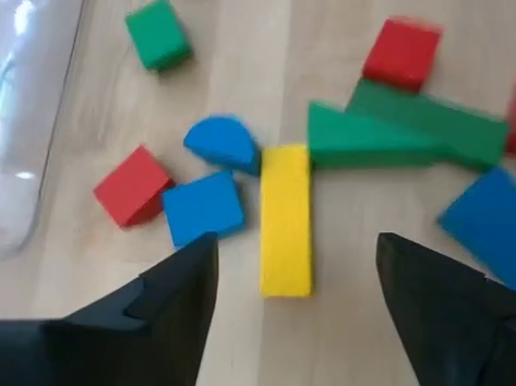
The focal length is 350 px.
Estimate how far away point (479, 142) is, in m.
0.161
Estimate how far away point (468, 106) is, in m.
0.180
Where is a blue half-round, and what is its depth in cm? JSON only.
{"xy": [222, 141], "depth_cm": 17.2}
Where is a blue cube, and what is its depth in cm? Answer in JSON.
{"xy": [203, 207], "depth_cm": 17.4}
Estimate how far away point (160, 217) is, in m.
0.202
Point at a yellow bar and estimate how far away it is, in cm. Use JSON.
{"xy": [285, 218], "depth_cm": 17.0}
